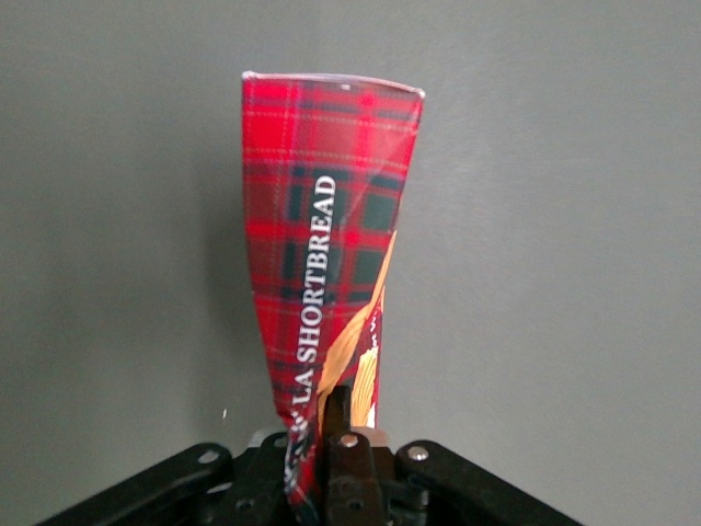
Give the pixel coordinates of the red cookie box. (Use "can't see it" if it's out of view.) (323, 220)
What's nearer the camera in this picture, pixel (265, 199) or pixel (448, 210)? Depth-wise, of pixel (265, 199) and pixel (448, 210), the nearer is pixel (265, 199).
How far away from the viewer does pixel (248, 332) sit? The estimated depth of pixel (248, 332) from the camera is 0.273 meters.
